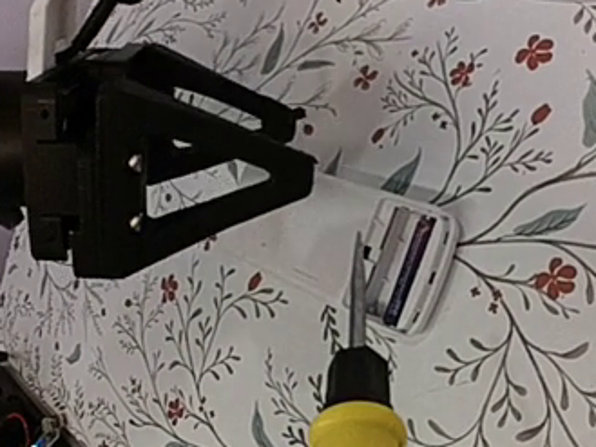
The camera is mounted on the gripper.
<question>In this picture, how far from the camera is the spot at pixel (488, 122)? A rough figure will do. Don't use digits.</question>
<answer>two hundred forty-five millimetres</answer>
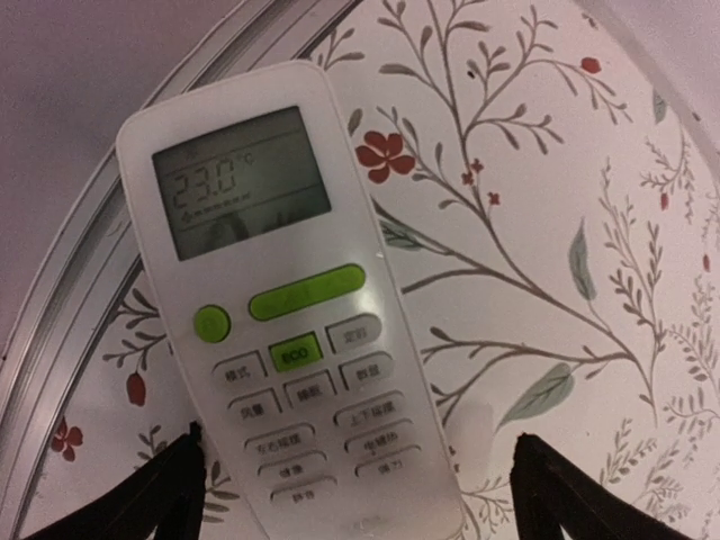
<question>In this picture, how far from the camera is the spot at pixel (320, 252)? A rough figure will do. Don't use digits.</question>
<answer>eighty-five millimetres</answer>
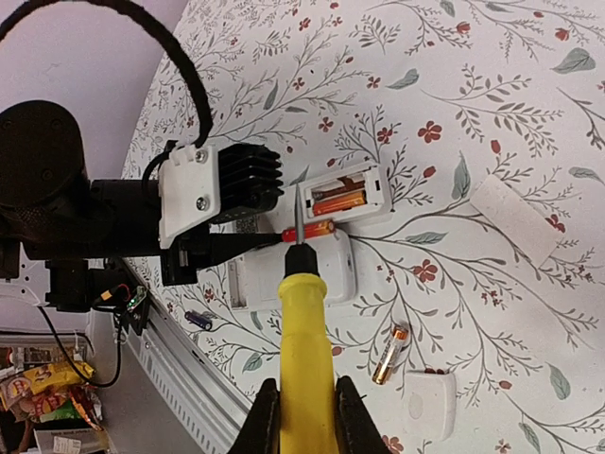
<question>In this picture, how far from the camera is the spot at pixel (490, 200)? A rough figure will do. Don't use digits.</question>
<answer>one hundred seventy-five millimetres</answer>
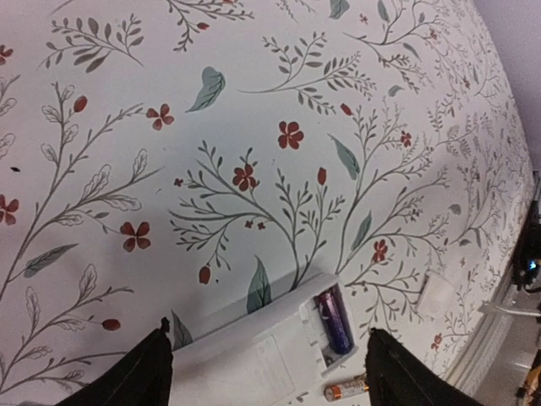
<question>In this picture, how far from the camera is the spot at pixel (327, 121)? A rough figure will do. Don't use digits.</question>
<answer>one hundred sixty-five millimetres</answer>
